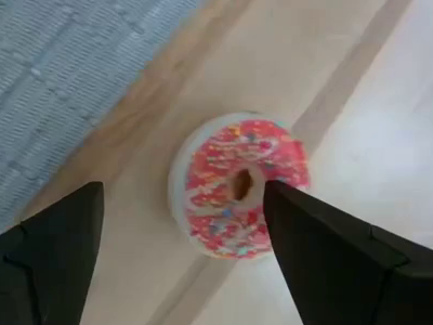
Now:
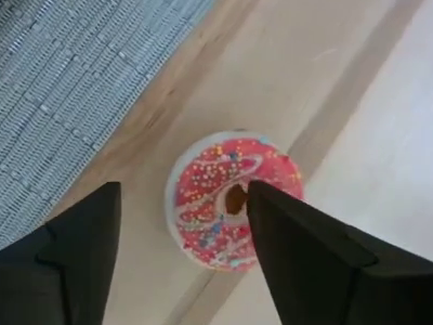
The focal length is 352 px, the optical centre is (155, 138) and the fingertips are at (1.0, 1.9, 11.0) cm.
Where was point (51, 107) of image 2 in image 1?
[44, 72]
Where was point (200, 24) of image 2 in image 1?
out of view
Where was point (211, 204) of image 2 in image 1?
[224, 187]
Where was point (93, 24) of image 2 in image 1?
out of view
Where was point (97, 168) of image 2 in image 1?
[92, 145]
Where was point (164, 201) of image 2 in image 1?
[168, 184]
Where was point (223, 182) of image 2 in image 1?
[238, 164]
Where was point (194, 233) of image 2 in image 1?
[205, 218]
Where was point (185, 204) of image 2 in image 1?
[198, 186]
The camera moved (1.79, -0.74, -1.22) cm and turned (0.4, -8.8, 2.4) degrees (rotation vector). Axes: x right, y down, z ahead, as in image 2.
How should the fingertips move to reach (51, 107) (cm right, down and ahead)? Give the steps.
Match in image 1: (44, 72)
Lens distortion: small
Corrected for the turn = (44, 72) rotated by (-0.4, 8.8, -2.4) degrees = (99, 80)
Shift in x = 99 − 51 = 48 px
Pixels from centre = 99 − 155 = -56 px
Depth = (focal length × move right − pixels from centre × move ahead) / shift = (352 × 1.79 − (-56) × (-1.22)) / 48 = (630.08 − 68.32) / 48 = 561.76 / 48 = 11.7 cm
Right of the camera = (x − centre x) × depth / focal length = (51 − 155) × 11.7 / 352 = -3.5 cm
Down from the camera = (y − centre y) × depth / focal length = (107 − 138) × 11.7 / 352 = -1.0 cm
Offset = (right, down, depth) − fingertips = (-3.5, -1.0, 11.7) − (1.0, 1.9, 11.0) = (-4.5, -2.9, 0.7) cm
Between the fingers? no
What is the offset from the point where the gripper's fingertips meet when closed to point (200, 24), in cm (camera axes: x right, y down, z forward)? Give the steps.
Match in image 1: out of view, so can't triangulate
Depth by eye ≈ 12.1 cm
Right of the camera = (x − centre x) × depth / focal length = (200 − 155) × 12.1 / 352 = 1.5 cm
Down from the camera = (y − centre y) × depth / focal length = (24 − 138) × 12.1 / 352 = -3.9 cm
Offset = (right, down, depth) − fingertips = (1.5, -3.9, 12.1) − (1.0, 1.9, 11.0) = (0.5, -5.8, 1.1) cm
Between the fingers? no
